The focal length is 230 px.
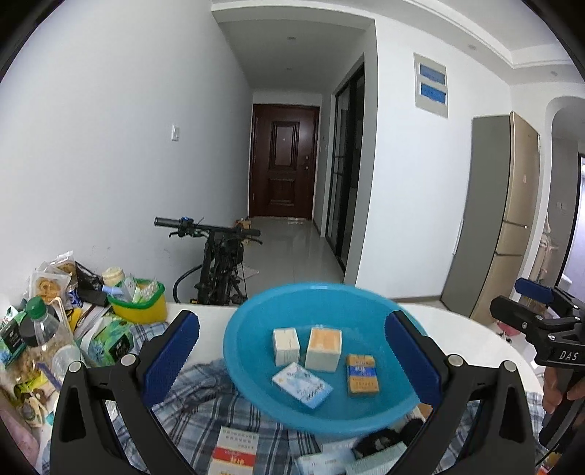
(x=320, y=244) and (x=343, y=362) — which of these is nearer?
(x=343, y=362)

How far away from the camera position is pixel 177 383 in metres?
0.270

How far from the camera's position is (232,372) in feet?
0.823

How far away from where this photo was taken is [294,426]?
7.36 inches

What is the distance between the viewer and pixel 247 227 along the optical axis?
2.902 meters

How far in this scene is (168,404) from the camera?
0.227 metres

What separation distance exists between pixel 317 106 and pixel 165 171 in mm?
3425

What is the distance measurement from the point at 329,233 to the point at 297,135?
1.908 m

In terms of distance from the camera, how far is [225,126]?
6.831 feet

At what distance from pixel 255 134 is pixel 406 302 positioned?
140.93 inches

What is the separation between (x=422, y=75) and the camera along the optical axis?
1100 mm

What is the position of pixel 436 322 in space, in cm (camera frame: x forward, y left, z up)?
(50.2, -39.9, -20.8)

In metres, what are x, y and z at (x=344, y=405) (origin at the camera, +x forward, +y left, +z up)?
(0.296, -0.088, -0.261)

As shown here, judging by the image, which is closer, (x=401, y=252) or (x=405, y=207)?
(x=405, y=207)

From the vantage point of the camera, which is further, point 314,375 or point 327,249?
point 327,249

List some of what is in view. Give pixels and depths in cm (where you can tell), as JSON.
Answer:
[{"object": "plaid cloth", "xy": [205, 405], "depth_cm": 26.2}, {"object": "blue basin", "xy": [234, 339], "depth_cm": 31.2}, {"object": "plastic bottle", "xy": [40, 329]}, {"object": "bicycle", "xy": [219, 263]}, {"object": "yellow-green tub", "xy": [140, 307], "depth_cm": 37.1}]

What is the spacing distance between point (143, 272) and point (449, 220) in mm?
2155

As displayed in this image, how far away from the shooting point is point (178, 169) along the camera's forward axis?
1203mm
